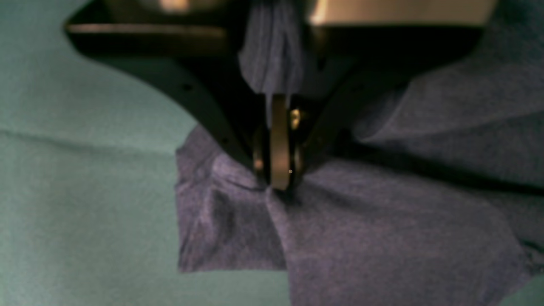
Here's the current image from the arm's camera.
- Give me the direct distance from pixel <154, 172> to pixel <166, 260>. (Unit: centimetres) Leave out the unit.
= 5.8
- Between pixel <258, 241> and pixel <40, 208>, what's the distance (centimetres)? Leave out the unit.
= 13.7
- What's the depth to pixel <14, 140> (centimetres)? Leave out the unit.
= 13.6
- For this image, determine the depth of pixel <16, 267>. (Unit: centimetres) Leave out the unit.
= 13.7
